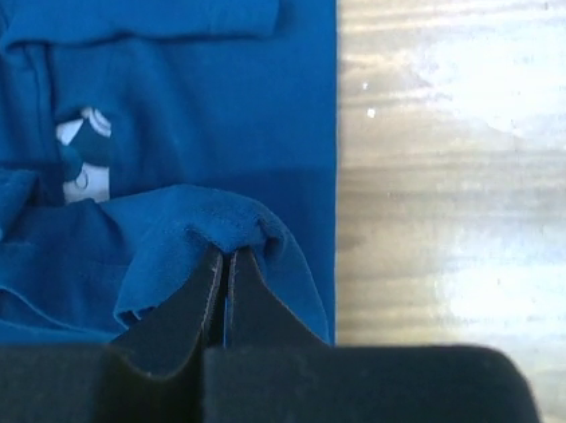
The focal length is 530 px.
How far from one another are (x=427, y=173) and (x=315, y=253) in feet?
0.182

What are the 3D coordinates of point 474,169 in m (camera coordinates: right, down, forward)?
(0.075, -0.017, 0.212)

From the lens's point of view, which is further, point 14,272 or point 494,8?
point 494,8

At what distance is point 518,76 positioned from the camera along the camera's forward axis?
20.2cm

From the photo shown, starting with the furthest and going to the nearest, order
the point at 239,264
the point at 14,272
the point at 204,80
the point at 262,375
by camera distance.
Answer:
the point at 204,80
the point at 14,272
the point at 239,264
the point at 262,375

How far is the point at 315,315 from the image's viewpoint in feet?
0.633

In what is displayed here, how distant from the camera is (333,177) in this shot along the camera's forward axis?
217 mm

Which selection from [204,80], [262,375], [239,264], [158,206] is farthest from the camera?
[204,80]

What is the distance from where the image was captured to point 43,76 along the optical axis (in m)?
0.219

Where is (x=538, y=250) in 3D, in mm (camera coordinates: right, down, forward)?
(101, 15, 214)

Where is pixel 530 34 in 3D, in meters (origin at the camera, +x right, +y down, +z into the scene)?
(0.092, -0.066, 0.198)

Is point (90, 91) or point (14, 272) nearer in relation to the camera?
point (14, 272)

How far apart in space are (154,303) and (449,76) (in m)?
0.141

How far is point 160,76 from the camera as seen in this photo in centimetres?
21.3

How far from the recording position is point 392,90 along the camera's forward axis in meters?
0.210

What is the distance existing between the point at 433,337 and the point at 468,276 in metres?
0.031

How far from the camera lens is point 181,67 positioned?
0.215 meters

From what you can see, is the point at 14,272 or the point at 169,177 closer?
the point at 14,272

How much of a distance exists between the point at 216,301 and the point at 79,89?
0.156 meters

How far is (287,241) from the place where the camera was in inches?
6.24

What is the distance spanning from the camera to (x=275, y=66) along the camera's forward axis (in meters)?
0.211

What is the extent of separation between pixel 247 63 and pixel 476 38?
89mm

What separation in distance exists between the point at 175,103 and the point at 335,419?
7.78 inches
